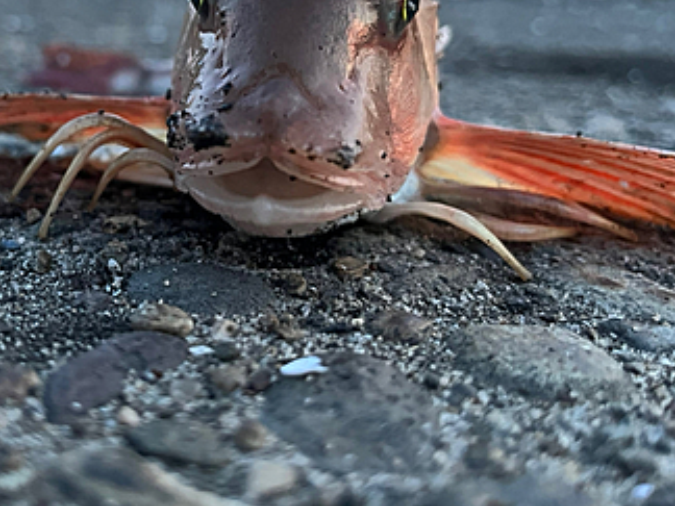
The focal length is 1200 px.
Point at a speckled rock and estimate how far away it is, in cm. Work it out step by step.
Location: (538, 361)
Opposite edges: (453, 344), (628, 377)
Apparent size = √((628 − 453)² + (377 − 344)²) = 178 px
Real size ≈ 3.0 cm
Distance from the camera = focal length × real size ÷ apparent size = 1200 × 3.0 ÷ 178 = 20.2 cm
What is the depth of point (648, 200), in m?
0.258
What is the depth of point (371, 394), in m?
0.191
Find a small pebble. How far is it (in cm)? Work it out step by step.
Location: (161, 319)
Opposite edges: (130, 315), (192, 323)
Apparent size = √((192 − 130)² + (323 − 315)²) = 63 px
Real size ≈ 1.1 cm
Distance from the camera = focal length × real size ÷ apparent size = 1200 × 1.1 ÷ 63 = 21.0 cm
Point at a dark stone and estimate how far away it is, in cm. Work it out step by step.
Location: (355, 417)
Opposite edges: (265, 402), (436, 429)
Apparent size = √((436 − 265)² + (429 − 402)²) = 173 px
Real size ≈ 2.7 cm
Distance from the camera = focal length × real size ÷ apparent size = 1200 × 2.7 ÷ 173 = 18.7 cm
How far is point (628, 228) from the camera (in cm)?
26.5
